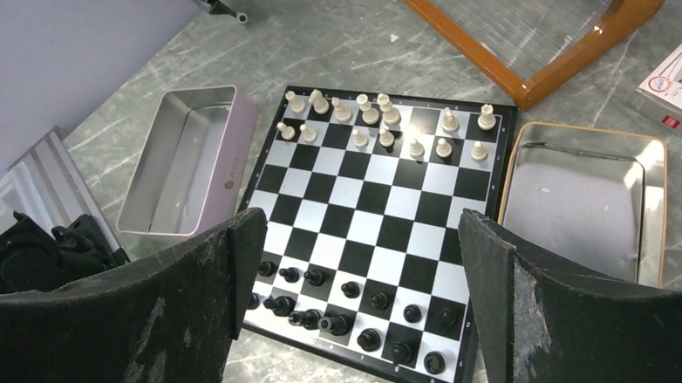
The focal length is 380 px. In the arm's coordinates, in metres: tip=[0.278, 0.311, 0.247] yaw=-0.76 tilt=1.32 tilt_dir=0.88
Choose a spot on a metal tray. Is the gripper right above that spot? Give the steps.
Metal tray: pixel (187, 177)
Where the gripper would land: (430, 294)
Gap right in the image ~ -0.306 m
Gap up in the image ~ 0.153 m
Image right, in the arm's axes = (cos(yaw), sin(yaw)) = (cos(-0.76), sin(-0.76)) = (0.725, -0.689)
Image up, in the arm's axes = (-sin(yaw), cos(yaw)) = (0.689, 0.725)
Move = gap right * image right + gap up * image up = -0.306 * (0.725, -0.689) + 0.153 * (0.689, 0.725) = (-0.116, 0.322) m
Target = tip + move = (0.278, 0.311) + (-0.116, 0.322) = (0.162, 0.633) m
Distance to move = sqrt((-0.116)**2 + 0.322**2) = 0.342 m
Lined up (within 0.02 m)? 0.342 >= 0.02, so no
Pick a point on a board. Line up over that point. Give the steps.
Board: pixel (362, 204)
Where the gripper would land: (430, 294)
Gap right in the image ~ -0.066 m
Gap up in the image ~ 0.091 m
Image right, in the arm's axes = (cos(yaw), sin(yaw)) = (cos(-0.76), sin(-0.76)) = (0.725, -0.689)
Image up, in the arm's axes = (-sin(yaw), cos(yaw)) = (0.689, 0.725)
Move = gap right * image right + gap up * image up = -0.066 * (0.725, -0.689) + 0.091 * (0.689, 0.725) = (0.015, 0.111) m
Target = tip + move = (0.278, 0.311) + (0.015, 0.111) = (0.293, 0.422) m
Distance to move = sqrt(0.015**2 + 0.111**2) = 0.112 m
Lined up already (within 0.02 m)? 0.112 >= 0.02, so no
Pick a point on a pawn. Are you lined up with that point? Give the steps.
Pawn: pixel (285, 129)
Where the gripper would land: (430, 294)
Gap right in the image ~ -0.158 m
Gap up in the image ~ 0.188 m
Image right, in the arm's axes = (cos(yaw), sin(yaw)) = (cos(-0.76), sin(-0.76)) = (0.725, -0.689)
Image up, in the arm's axes = (-sin(yaw), cos(yaw)) = (0.689, 0.725)
Move = gap right * image right + gap up * image up = -0.158 * (0.725, -0.689) + 0.188 * (0.689, 0.725) = (0.015, 0.245) m
Target = tip + move = (0.278, 0.311) + (0.015, 0.245) = (0.293, 0.556) m
Distance to move = sqrt(0.015**2 + 0.245**2) = 0.245 m
Lined up (within 0.02 m)? 0.245 >= 0.02, so no
